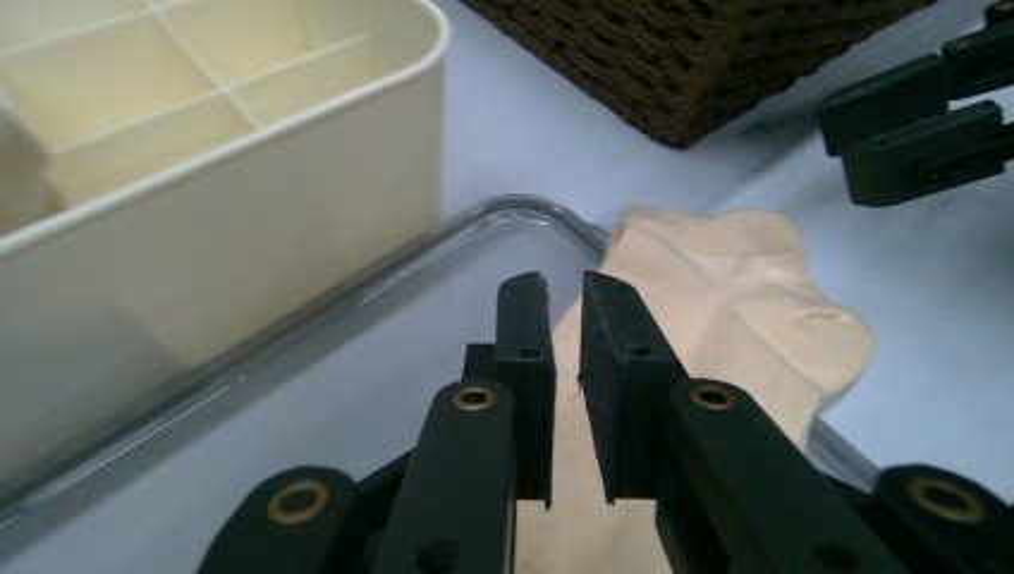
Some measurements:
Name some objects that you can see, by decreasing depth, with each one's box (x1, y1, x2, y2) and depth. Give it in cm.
1. brown woven basket: [464, 0, 933, 148], 21.8 cm
2. beige sock: [517, 206, 873, 574], 18.0 cm
3. clear plastic tray: [0, 196, 605, 572], 17.1 cm
4. cream plastic organizer box: [0, 0, 450, 490], 12.2 cm

